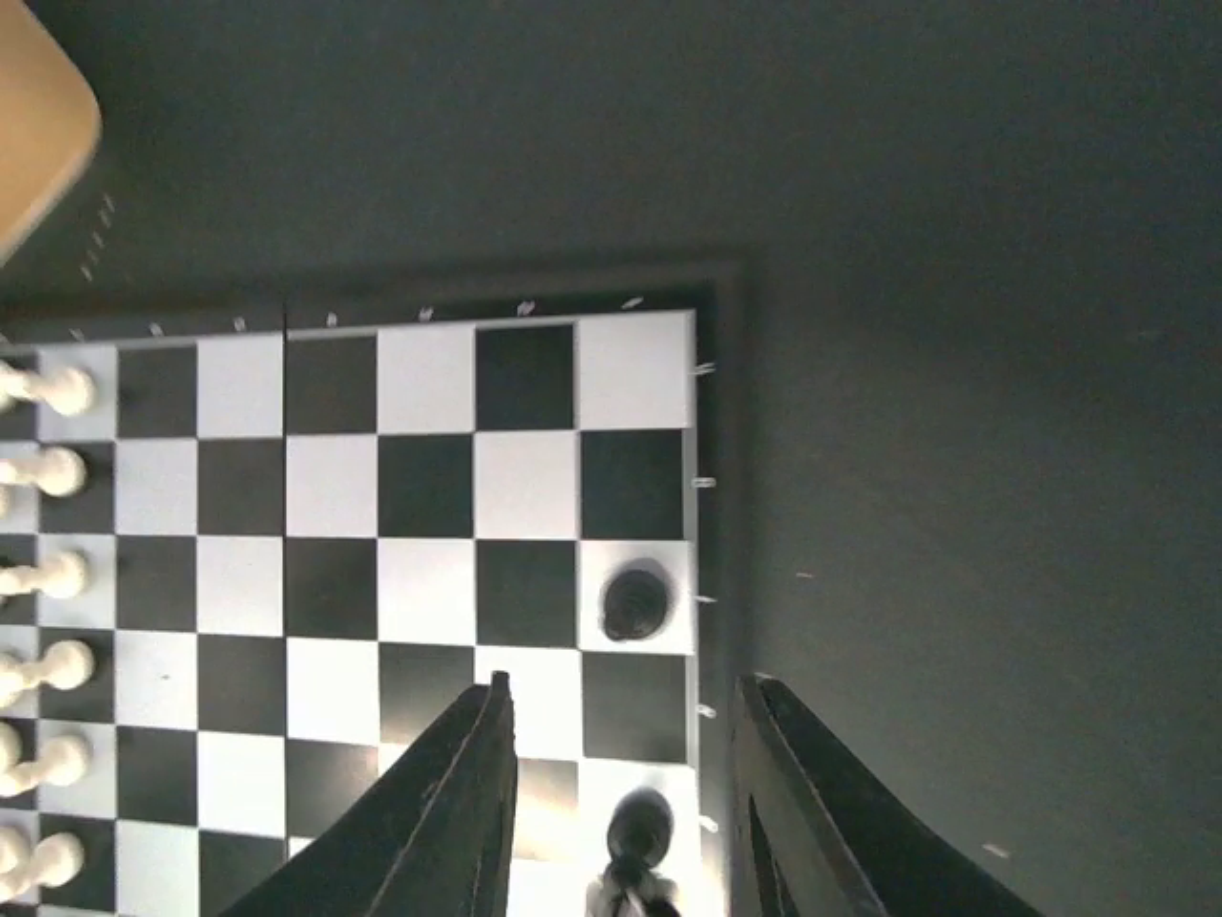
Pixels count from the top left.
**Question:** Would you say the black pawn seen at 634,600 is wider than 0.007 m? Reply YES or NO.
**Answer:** YES

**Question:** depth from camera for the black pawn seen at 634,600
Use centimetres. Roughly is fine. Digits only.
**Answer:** 21

